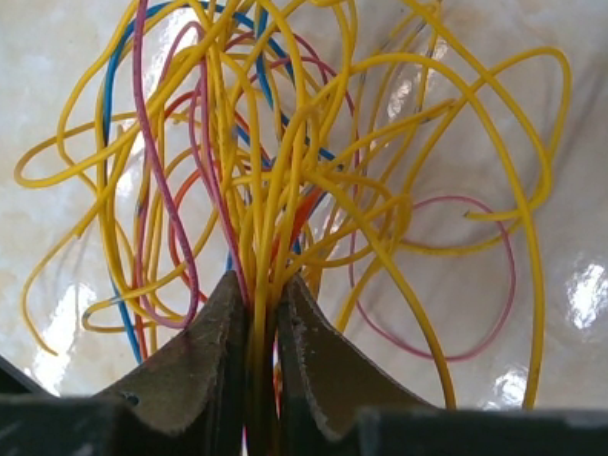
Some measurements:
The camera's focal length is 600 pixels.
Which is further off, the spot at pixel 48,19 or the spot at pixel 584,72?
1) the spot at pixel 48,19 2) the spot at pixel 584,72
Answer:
1)
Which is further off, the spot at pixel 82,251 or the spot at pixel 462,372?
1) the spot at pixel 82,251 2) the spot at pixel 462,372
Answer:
1)
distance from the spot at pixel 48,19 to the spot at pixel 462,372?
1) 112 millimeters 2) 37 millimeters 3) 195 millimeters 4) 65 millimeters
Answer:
3)
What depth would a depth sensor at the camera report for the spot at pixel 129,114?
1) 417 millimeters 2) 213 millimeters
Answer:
2)
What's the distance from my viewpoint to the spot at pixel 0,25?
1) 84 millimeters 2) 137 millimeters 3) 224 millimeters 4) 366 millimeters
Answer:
3)
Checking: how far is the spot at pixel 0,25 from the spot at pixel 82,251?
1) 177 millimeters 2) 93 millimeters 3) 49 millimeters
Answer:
2)
